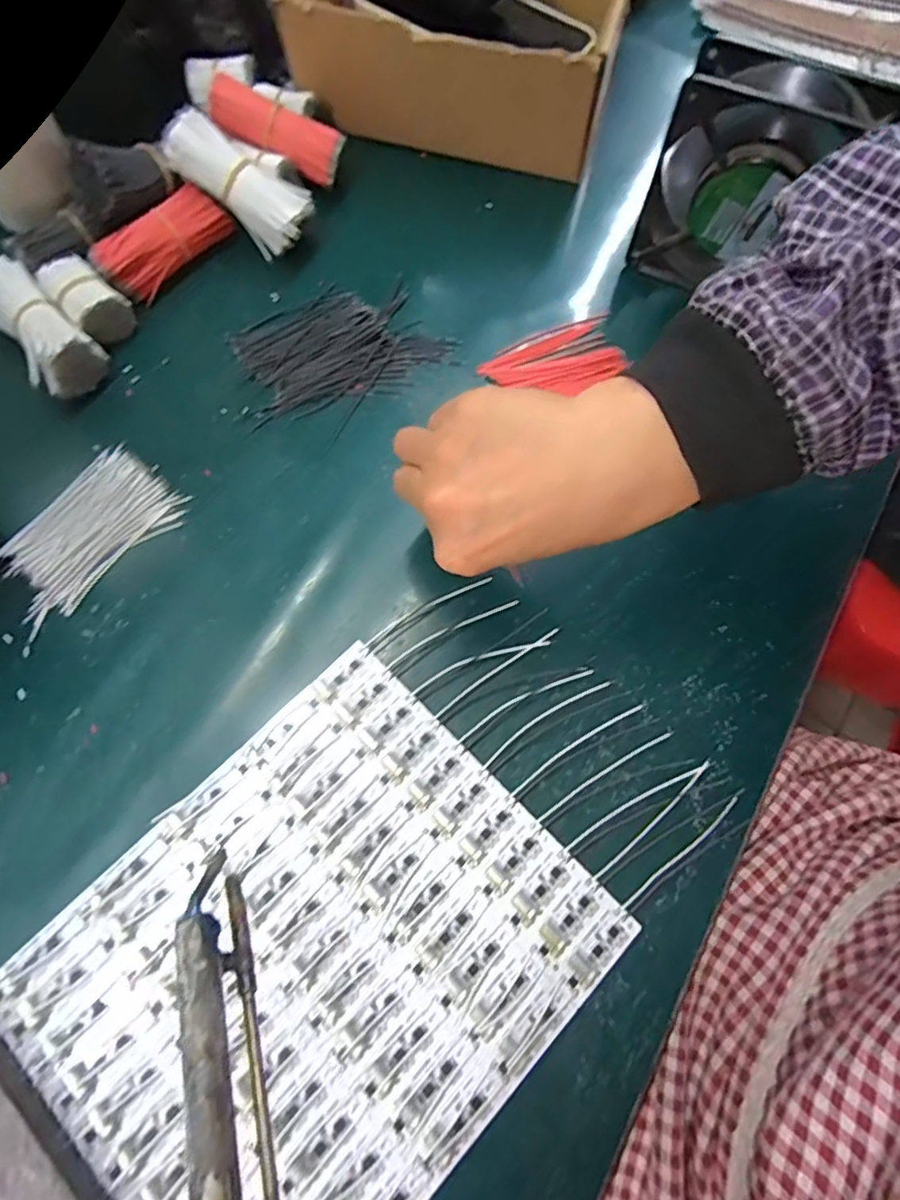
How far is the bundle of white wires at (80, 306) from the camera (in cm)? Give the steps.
Endpoints: (48, 263), (128, 339)
Actual size ≈ 7.0 cm
Apparent size = √((128 − 48)² + (339 − 263)²) = 110 px
Focal length ≈ 610 px
Depth = focal length × actual size ÷ apparent size = 610 × 7.0 ÷ 110 = 38.8 cm
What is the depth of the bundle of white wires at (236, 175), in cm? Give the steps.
Endpoints: (174, 117), (299, 239)
Actual size ≈ 11.3 cm
Apparent size = √((299 − 174)² + (239 − 117)²) = 175 px
Depth = focal length × actual size ÷ apparent size = 610 × 11.3 ÷ 175 = 39.4 cm
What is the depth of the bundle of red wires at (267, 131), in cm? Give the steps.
Endpoints: (208, 99), (339, 164)
Actual size ≈ 9.9 cm
Apparent size = √((339 − 208)² + (164 − 99)²) = 146 px
Depth = focal length × actual size ÷ apparent size = 610 × 9.9 ÷ 146 = 41.4 cm
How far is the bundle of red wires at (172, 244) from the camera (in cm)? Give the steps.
Endpoints: (110, 283), (211, 199)
Actual size ≈ 8.7 cm
Apparent size = √((211 − 110)² + (283 − 199)²) = 131 px
Depth = focal length × actual size ÷ apparent size = 610 × 8.7 ÷ 131 = 40.5 cm
